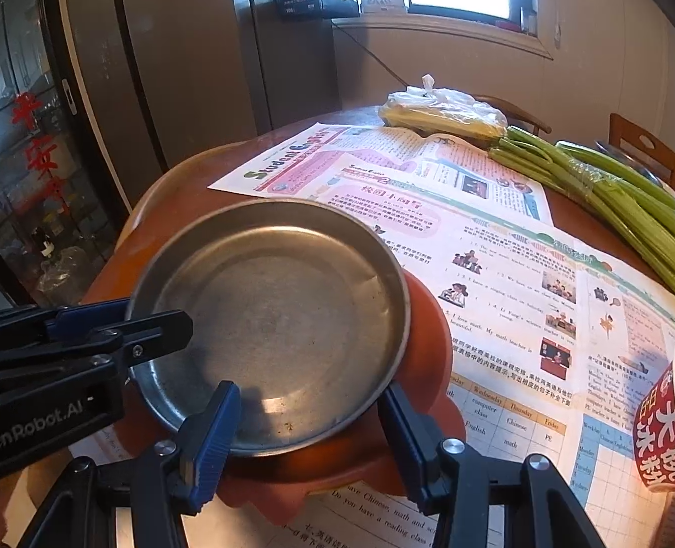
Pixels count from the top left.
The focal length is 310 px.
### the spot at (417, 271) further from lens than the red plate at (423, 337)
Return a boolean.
True

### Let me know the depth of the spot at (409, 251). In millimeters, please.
Approximately 228 millimeters.

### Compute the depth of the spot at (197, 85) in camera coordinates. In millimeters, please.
About 715 millimeters from the camera.

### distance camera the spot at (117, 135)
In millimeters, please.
Close to 961 millimeters.

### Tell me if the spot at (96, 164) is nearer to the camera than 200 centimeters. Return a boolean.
True

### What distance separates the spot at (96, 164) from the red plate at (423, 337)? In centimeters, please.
Estimated: 169.7 centimeters.

